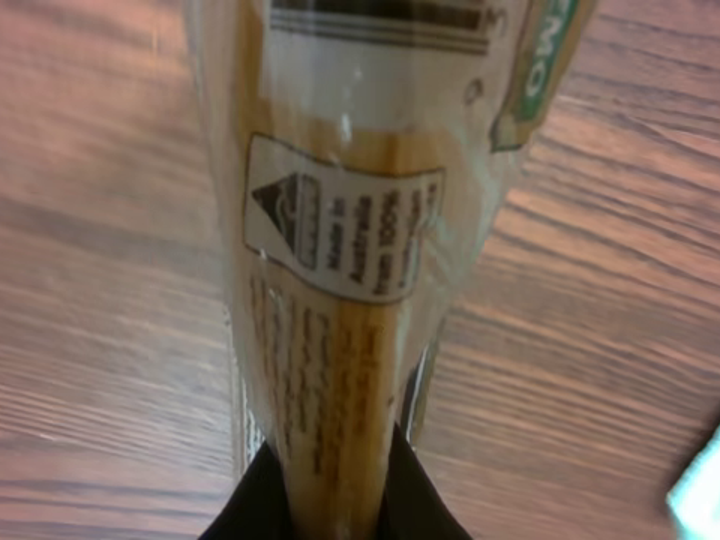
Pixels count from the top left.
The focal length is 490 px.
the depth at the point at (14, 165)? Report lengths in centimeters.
~14.9 cm
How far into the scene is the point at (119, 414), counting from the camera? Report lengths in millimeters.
~178 mm
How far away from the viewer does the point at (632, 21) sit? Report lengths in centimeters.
~14.4 cm
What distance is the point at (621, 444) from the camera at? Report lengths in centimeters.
~19.0 cm
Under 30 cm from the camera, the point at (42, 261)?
yep
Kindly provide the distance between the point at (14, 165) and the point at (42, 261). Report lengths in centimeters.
~3.2 cm
